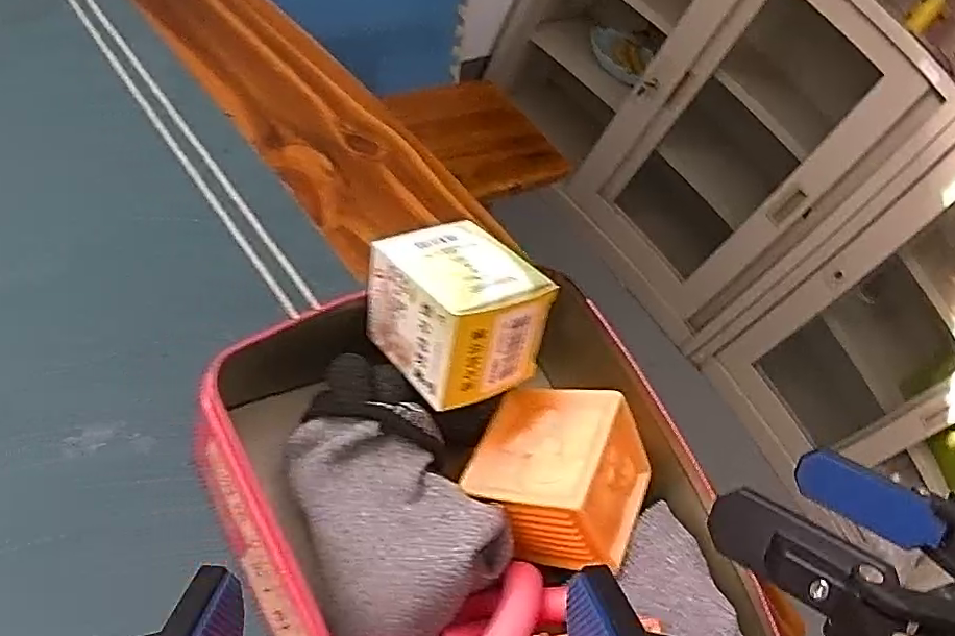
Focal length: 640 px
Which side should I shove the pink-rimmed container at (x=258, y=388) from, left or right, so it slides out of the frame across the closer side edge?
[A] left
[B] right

B

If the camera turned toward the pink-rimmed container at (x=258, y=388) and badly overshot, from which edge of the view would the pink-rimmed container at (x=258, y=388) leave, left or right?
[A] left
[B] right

B

